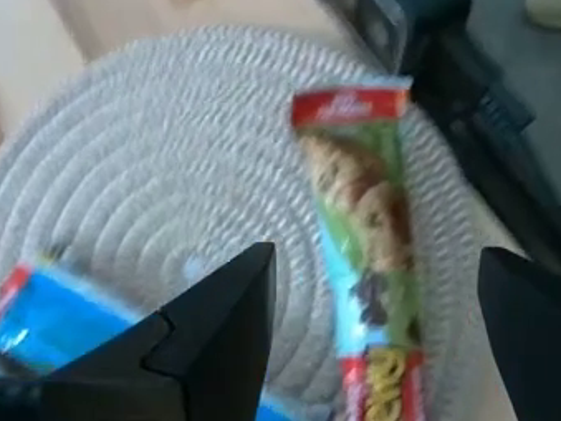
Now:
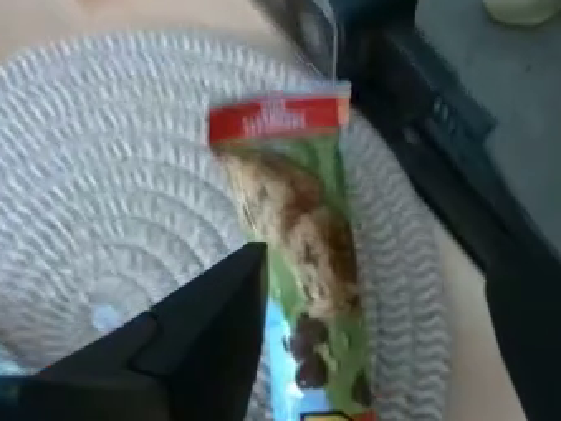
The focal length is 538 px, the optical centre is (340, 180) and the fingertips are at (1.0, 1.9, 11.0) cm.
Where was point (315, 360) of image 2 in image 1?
[376, 306]
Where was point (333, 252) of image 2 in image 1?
[394, 220]
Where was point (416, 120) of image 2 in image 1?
[465, 112]
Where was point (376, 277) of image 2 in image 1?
[426, 245]
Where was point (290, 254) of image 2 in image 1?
[357, 220]
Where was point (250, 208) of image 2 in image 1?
[324, 180]
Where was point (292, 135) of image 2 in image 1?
[359, 121]
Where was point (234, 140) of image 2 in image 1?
[311, 123]
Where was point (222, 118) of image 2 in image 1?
[302, 104]
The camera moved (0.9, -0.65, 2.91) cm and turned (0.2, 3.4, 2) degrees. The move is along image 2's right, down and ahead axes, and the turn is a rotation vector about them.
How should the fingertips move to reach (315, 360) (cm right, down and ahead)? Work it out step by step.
Match in image 1: (376, 306)
Lens distortion: small
With the camera's turn undone = (376, 306) rotated by (-0.2, -3.4, -2) degrees = (348, 307)
Parallax in y = 307 - 360 = -53 px
Pixels from centre = 307 - 180 = 127 px
Depth = (focal length · move down - pixels from centre · move ahead) / parallax = (538 · (-0.65) - 127 · 2.91) / (-53) = (-349.7 - 369.57) / (-53) = -719.27 / (-53) = 13.6 cm
Right of the camera = (x - centre x) · depth / focal length = (315 - 340) · 13.6 / 538 = -0.6 cm
Down from the camera = (y - centre y) · depth / focal length = (360 - 180) · 13.6 / 538 = 4.6 cm
From the fingertips = (right, down, depth) - fingertips = (-0.6, 4.6, 13.6) - (1.0, 1.9, 11.0) = (-1.6, 2.7, 2.6) cm
Between the fingers? no
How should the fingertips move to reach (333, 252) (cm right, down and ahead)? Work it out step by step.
Match in image 1: (394, 220)
Lens distortion: small
With the camera's turn undone = (394, 220) rotated by (-0.2, -3.4, -2) degrees = (363, 220)
Parallax in y = 220 - 252 = -32 px
Pixels from centre = 220 - 180 = 40 px
Depth = (focal length · move down - pixels from centre · move ahead) / parallax = (538 · (-0.65) - 40 · 2.91) / (-32) = (-349.7 - 116.4) / (-32) = -466.1 / (-32) = 14.6 cm
Right of the camera = (x - centre x) · depth / focal length = (333 - 340) · 14.6 / 538 = -0.2 cm
Down from the camera = (y - centre y) · depth / focal length = (252 - 180) · 14.6 / 538 = 2.0 cm
From the fingertips = (right, down, depth) - fingertips = (-0.2, 2.0, 14.6) - (1.0, 1.9, 11.0) = (-1.2, 0.1, 3.6) cm
Between the fingers? no
